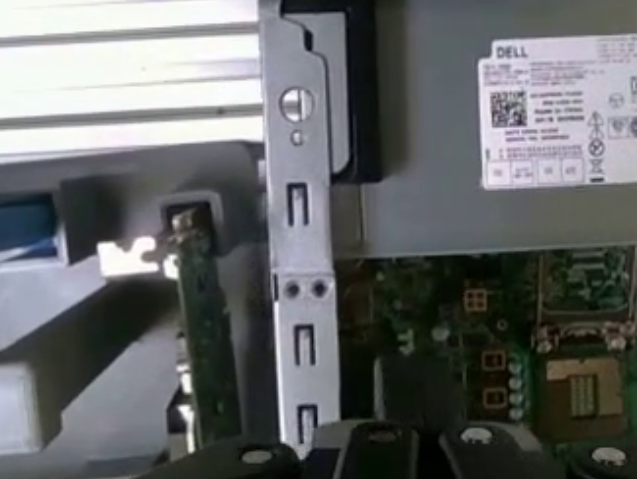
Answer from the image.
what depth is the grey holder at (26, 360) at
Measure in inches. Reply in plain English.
The grey holder at (26, 360) sits about 9.9 inches away.
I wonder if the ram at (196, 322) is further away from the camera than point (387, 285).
Nope.
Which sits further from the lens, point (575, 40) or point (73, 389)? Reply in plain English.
Point (73, 389) is more distant.
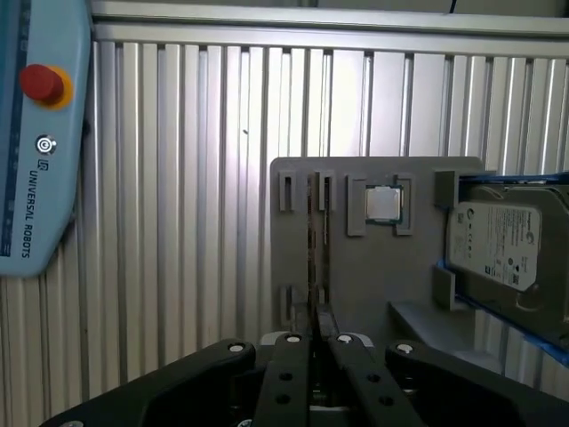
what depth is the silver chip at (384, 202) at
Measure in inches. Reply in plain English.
The silver chip at (384, 202) sits about 13.1 inches away.
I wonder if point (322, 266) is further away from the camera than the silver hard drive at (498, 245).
Yep.
